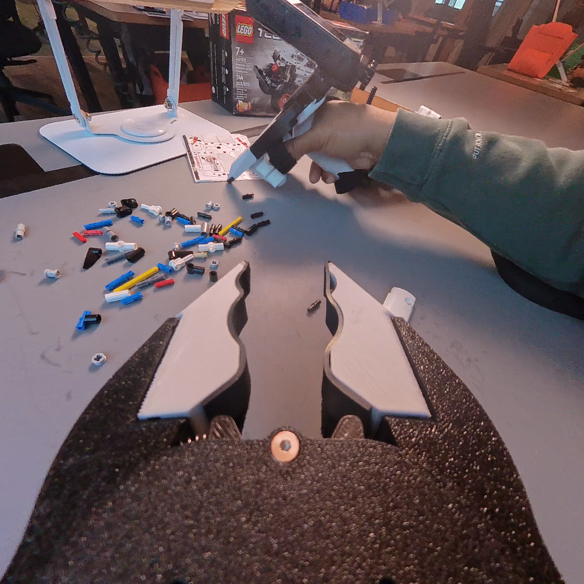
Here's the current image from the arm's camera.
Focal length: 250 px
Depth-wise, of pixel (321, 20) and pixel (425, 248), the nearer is pixel (321, 20).
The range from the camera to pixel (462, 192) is 10.2 in.
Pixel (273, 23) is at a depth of 8.6 in.
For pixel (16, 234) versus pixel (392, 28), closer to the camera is pixel (16, 234).
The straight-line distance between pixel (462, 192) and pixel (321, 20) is 8.4 in.
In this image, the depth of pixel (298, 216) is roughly 12.4 in.
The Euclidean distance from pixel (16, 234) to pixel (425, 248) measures 17.0 in.
